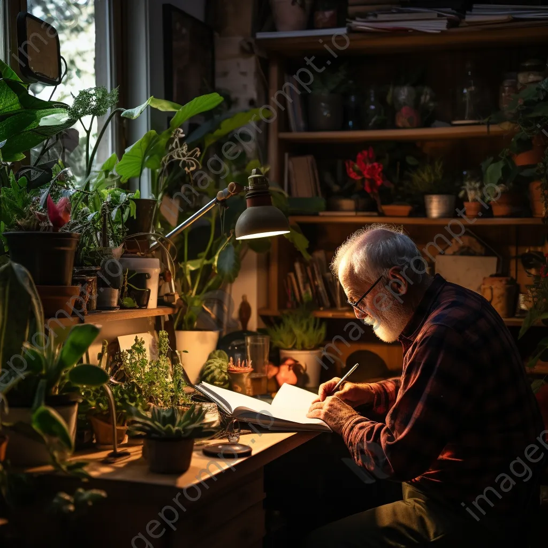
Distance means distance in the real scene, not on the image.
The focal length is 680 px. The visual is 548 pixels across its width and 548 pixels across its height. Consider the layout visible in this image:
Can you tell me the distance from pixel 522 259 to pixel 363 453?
1.84m

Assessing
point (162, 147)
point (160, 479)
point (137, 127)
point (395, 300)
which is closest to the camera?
point (160, 479)

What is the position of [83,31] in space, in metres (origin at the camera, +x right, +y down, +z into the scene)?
(-0.72, -0.92, 2.60)

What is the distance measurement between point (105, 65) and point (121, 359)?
4.18 ft

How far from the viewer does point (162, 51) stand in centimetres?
291

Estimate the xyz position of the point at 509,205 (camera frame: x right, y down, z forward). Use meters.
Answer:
(1.04, -0.30, 3.02)

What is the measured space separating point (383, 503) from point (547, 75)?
1.93 meters

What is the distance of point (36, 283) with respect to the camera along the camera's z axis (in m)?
1.67

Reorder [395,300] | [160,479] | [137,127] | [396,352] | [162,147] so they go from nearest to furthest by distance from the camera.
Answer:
[160,479]
[395,300]
[162,147]
[137,127]
[396,352]

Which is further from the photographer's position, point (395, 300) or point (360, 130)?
point (360, 130)

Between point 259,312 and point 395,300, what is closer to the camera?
point 395,300

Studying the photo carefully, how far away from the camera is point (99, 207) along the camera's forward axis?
2.08 meters

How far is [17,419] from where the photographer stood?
1.50 m

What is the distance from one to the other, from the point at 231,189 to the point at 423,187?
1.30 m

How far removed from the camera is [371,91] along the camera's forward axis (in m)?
3.23

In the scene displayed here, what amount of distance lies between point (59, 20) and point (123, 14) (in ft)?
1.38

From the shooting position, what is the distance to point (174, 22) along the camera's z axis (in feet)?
9.59

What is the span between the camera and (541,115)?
271 centimetres

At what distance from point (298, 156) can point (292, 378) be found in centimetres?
107

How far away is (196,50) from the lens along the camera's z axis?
3092 millimetres

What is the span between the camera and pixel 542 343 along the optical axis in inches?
104

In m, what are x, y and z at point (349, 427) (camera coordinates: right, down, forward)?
(0.20, 0.41, 1.83)
